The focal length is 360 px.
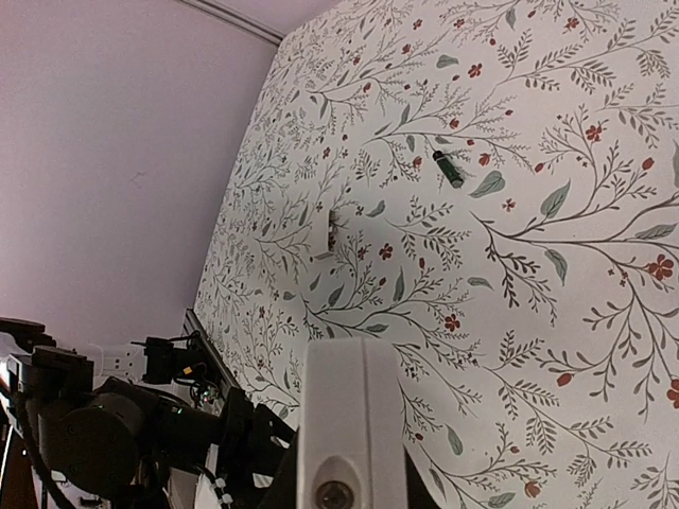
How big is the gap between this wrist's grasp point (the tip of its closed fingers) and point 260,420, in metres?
0.211

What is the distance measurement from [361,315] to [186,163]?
2.078 feet

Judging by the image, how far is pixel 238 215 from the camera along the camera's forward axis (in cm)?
69.6

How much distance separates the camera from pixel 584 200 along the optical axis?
0.207 metres

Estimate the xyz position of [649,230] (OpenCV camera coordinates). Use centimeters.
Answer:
(19.1, -1.4, 16.7)

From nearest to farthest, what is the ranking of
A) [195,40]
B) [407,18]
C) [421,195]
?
1. [421,195]
2. [407,18]
3. [195,40]

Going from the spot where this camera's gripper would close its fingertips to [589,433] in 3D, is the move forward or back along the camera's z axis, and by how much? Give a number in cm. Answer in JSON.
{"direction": "forward", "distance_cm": 7.6}

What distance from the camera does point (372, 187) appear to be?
390mm

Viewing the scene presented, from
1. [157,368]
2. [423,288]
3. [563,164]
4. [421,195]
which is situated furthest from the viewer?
[157,368]

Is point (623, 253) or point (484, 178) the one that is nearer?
point (623, 253)

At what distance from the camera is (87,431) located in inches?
6.33

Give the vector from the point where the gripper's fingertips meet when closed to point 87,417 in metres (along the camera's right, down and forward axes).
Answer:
(-0.152, 0.045, 0.070)

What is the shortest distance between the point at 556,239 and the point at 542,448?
0.143 metres

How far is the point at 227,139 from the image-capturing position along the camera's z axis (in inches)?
32.53

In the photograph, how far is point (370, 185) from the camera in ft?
1.287

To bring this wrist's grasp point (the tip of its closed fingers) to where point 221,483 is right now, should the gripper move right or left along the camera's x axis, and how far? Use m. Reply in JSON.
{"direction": "left", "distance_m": 0.096}

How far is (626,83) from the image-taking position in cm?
18.5

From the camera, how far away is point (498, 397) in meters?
0.228

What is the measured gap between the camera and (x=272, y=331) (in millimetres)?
492

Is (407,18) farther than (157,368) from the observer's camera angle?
No

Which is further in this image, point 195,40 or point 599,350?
point 195,40

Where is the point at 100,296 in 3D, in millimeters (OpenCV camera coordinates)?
(-570, 102, 725)

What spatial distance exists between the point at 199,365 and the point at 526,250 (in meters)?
0.609

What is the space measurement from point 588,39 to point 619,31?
0.029 meters

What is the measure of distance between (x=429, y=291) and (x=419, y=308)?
0.017 m

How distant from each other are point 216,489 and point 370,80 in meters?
0.483

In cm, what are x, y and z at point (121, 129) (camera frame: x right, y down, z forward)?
(-49.1, -27.7, 67.7)
